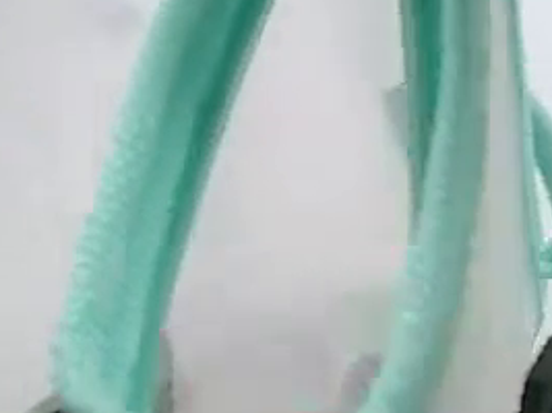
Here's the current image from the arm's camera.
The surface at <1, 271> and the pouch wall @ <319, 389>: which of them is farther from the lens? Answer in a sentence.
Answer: Of the surface at <1, 271> and the pouch wall @ <319, 389>, the more distant from the viewpoint is the surface at <1, 271>.
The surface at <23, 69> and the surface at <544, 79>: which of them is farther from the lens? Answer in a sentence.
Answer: Of the surface at <23, 69> and the surface at <544, 79>, the more distant from the viewpoint is the surface at <23, 69>.
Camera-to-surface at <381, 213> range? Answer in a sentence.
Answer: In this image, the depth of the surface at <381, 213> is roughly 34.7 cm.
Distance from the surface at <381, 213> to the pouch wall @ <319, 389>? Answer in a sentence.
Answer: A string stretched from the pouch wall @ <319, 389> to the surface at <381, 213> would measure 7.6 cm.
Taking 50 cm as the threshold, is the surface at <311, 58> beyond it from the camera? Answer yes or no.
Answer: No
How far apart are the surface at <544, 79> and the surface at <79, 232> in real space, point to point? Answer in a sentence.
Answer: As the crow flies, the surface at <544, 79> to the surface at <79, 232> is 18.8 cm.
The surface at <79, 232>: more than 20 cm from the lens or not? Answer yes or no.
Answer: Yes
